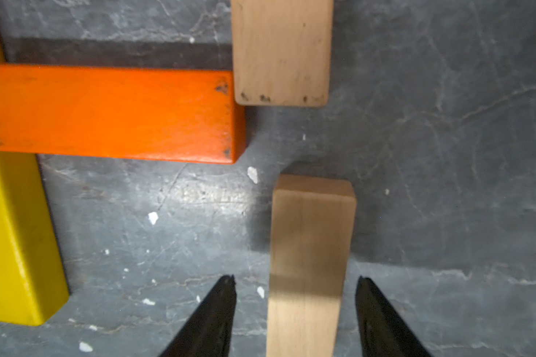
The orange bar located at (109, 114) lies roughly 9.0 centimetres from the fingertips.
The tan block located at (310, 251) lies roughly 1.7 centimetres from the fingertips.
